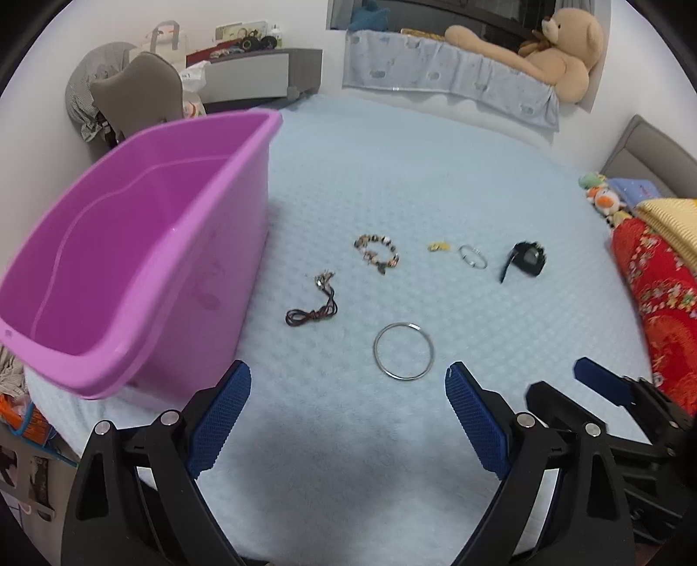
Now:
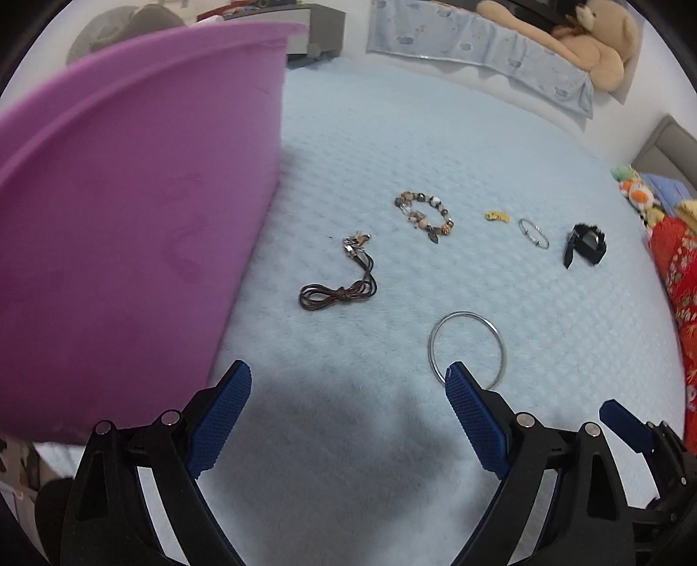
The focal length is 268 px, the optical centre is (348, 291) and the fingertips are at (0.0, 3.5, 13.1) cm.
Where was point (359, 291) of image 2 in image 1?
[324, 312]
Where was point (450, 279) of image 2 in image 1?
[393, 300]
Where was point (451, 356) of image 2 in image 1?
[390, 353]
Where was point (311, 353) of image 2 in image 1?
[294, 353]
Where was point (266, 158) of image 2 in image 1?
[258, 218]
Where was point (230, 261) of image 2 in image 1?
[238, 295]
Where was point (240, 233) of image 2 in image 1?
[243, 274]
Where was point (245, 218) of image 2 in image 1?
[246, 264]
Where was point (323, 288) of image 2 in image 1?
[301, 311]
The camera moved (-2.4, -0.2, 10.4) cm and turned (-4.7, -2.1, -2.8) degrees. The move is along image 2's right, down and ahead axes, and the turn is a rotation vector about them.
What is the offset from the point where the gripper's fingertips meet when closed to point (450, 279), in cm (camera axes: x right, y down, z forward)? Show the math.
Match in image 1: (393, 300)
Lens distortion: too large to triangulate
Depth ≈ 23.0 cm
Right of the camera ≈ 9.2 cm
Down from the camera ≈ -1.1 cm
Offset = (right, down, depth) − fingertips = (9.2, -1.1, 23.0) − (0.0, 3.5, 13.1) = (9.2, -4.6, 9.9) cm
Between the fingers? no
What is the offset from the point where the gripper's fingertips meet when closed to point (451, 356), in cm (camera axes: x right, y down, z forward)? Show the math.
Match in image 1: (390, 353)
Lens distortion: too large to triangulate
Depth ≈ 19.0 cm
Right of the camera ≈ 7.8 cm
Down from the camera ≈ 5.0 cm
Offset = (right, down, depth) − fingertips = (7.8, 5.0, 19.0) − (0.0, 3.5, 13.1) = (7.8, 1.5, 5.9) cm
Between the fingers? no
